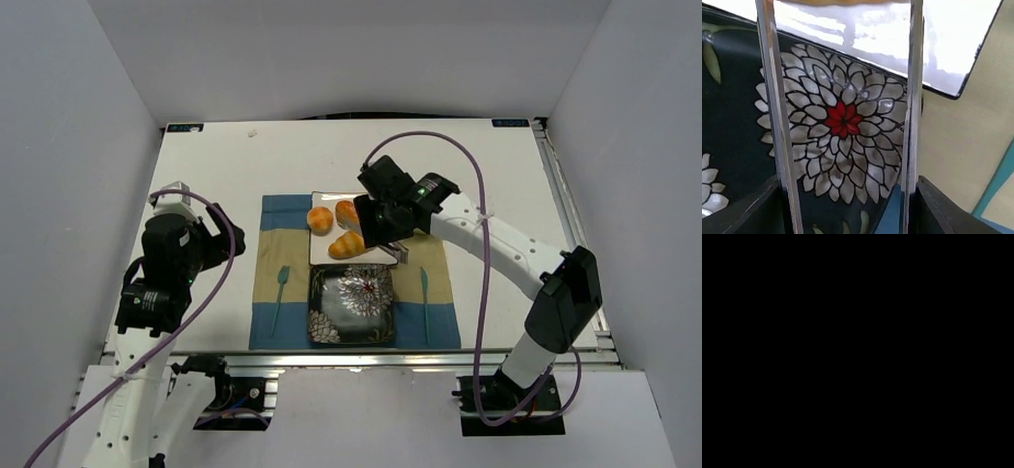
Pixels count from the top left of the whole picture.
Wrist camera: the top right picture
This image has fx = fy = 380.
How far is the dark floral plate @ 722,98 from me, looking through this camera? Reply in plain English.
Relative to the camera, the dark floral plate @ 722,98 sits at a depth of 0.298 metres.
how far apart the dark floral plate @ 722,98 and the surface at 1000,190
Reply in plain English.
The real-world distance between the dark floral plate @ 722,98 and the surface at 1000,190 is approximately 0.233 metres.
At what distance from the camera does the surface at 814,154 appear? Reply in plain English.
The picture puts the surface at 814,154 at a depth of 0.305 metres.
